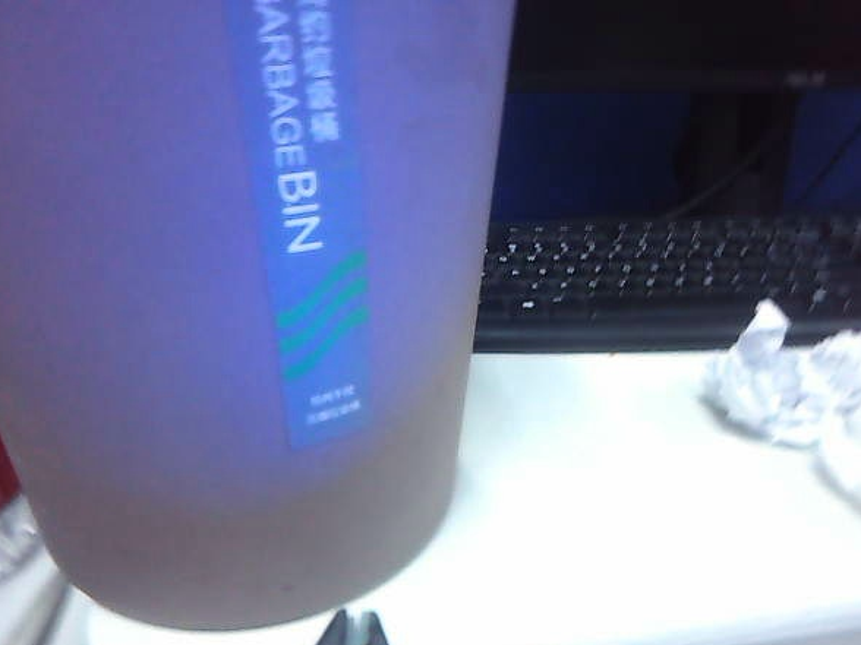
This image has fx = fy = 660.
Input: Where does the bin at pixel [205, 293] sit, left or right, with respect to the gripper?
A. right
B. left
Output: B
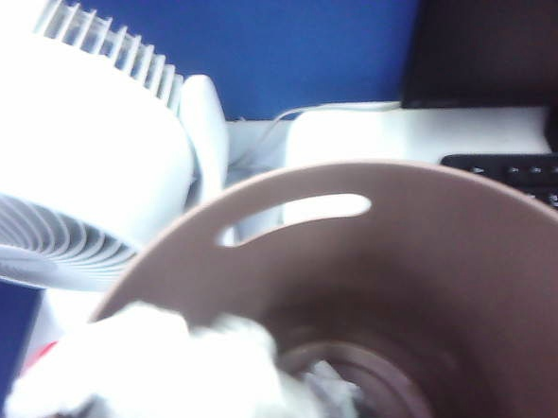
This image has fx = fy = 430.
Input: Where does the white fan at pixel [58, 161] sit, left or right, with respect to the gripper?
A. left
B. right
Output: A
